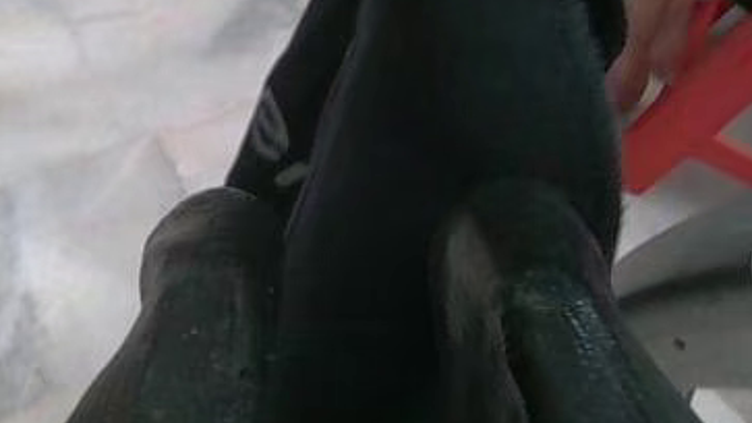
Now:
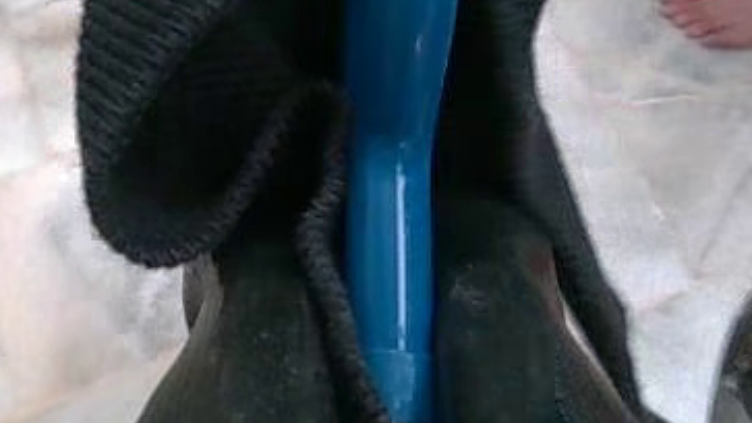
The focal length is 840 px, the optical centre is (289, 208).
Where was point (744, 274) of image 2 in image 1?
hidden
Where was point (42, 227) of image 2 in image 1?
out of view
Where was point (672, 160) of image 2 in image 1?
hidden
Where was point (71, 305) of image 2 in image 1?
out of view
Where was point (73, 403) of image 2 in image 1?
out of view
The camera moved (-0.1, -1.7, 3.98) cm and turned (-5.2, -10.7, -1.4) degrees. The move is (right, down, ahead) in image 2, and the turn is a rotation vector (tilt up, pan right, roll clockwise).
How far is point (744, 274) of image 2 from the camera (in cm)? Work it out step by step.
Match in image 1: hidden, so can't triangulate
Depth by eye ≈ 83.3 cm
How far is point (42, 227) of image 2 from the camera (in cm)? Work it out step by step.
Match in image 1: out of view, so can't triangulate
Depth by eye ≈ 85.4 cm
